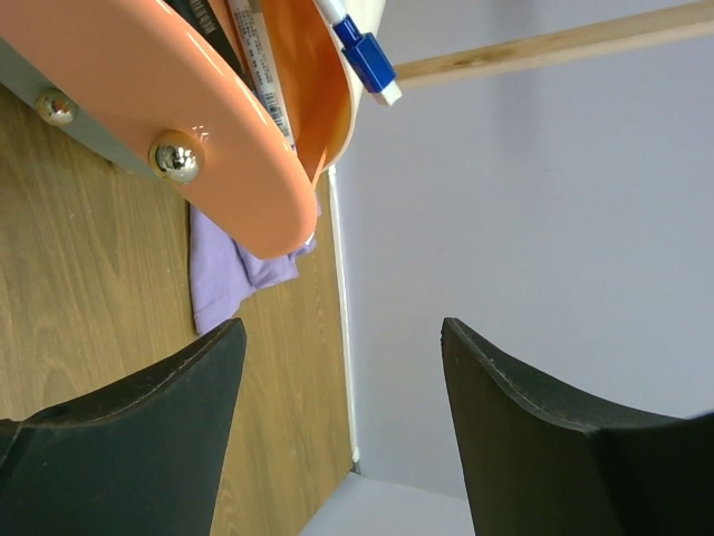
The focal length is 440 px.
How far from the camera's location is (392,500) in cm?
75.8

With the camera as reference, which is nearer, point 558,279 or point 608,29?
point 608,29

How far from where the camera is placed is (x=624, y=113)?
54.5 centimetres

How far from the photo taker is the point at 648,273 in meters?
0.564

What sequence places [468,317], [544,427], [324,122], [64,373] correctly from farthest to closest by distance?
[468,317], [64,373], [324,122], [544,427]

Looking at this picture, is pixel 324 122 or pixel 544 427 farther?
pixel 324 122

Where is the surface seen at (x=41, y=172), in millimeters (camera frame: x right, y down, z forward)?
(-241, -74, 327)

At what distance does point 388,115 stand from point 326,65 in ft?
1.313

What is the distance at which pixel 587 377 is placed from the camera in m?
0.620

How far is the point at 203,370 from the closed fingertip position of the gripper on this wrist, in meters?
0.052

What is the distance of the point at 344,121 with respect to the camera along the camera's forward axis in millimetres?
275

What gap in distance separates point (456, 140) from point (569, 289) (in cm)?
26.6

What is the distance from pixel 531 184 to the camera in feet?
1.989

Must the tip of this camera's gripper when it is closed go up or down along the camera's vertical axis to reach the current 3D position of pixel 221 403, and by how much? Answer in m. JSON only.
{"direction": "down", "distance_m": 0.018}

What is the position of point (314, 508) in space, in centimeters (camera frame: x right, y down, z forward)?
(-7.2, 37.1, 67.8)

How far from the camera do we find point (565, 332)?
622mm

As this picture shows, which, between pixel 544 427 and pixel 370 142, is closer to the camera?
pixel 544 427

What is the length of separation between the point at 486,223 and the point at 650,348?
27.4cm

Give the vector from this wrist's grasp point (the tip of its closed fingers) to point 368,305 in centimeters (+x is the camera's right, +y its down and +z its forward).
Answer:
(2.1, 4.1, 60.6)

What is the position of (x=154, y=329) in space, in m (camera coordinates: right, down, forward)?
(-0.197, 0.057, 0.418)

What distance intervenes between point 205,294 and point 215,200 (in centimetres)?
26.0

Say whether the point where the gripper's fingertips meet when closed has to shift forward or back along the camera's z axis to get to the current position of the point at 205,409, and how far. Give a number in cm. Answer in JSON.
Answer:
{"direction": "back", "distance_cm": 4.0}

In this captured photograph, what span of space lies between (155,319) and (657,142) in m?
0.613

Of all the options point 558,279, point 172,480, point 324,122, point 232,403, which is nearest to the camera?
point 172,480

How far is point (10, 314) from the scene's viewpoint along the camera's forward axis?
31.1cm

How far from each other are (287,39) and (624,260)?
0.506 metres

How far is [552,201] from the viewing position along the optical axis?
0.598 meters
